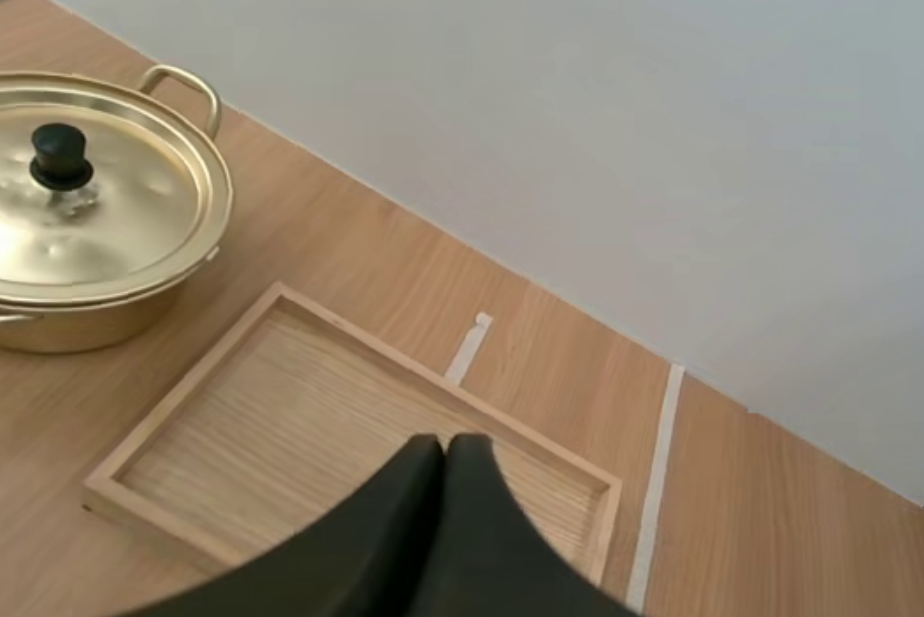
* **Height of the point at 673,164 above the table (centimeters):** 15.7
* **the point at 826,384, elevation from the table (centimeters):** 6.1
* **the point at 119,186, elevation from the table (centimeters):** 7.4
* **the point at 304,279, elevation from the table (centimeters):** 0.0
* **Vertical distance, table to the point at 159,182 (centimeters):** 7.1
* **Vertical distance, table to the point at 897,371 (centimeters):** 10.5
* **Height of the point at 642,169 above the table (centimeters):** 14.2
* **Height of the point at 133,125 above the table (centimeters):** 7.0
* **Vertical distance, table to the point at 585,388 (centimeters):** 0.0
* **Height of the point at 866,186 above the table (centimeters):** 21.3
